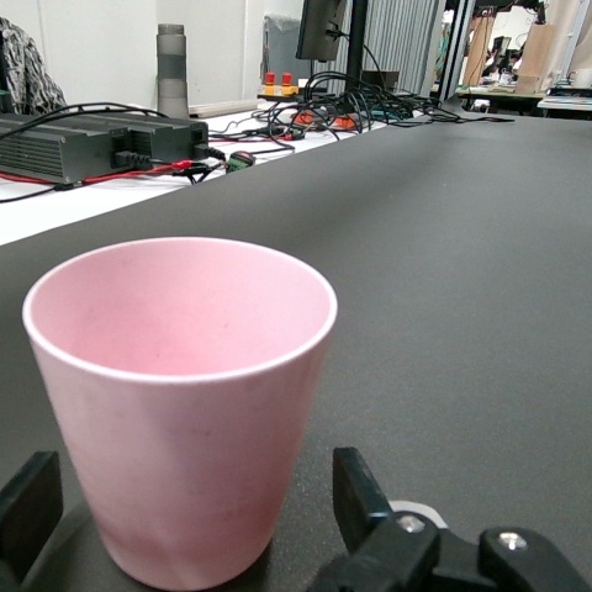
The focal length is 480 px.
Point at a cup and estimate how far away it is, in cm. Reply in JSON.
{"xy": [180, 348], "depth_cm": 16.0}
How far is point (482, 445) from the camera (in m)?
0.19
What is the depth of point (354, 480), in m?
0.13
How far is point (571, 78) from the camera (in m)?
2.67
